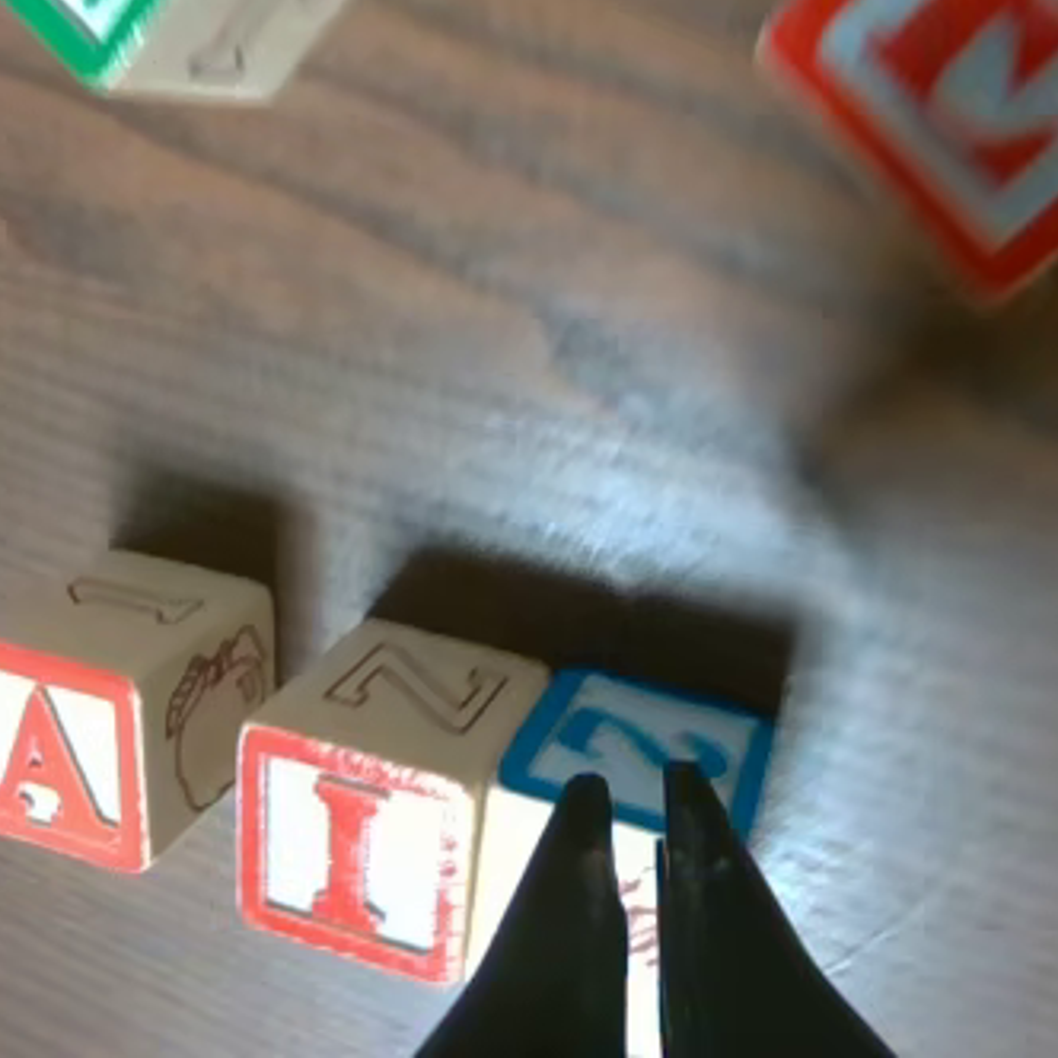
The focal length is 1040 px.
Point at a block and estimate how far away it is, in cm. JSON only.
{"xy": [113, 680], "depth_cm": 12.4}
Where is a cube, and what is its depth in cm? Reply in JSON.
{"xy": [613, 728], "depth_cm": 12.7}
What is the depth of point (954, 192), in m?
0.084
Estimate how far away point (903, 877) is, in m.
0.136
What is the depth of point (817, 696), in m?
0.132
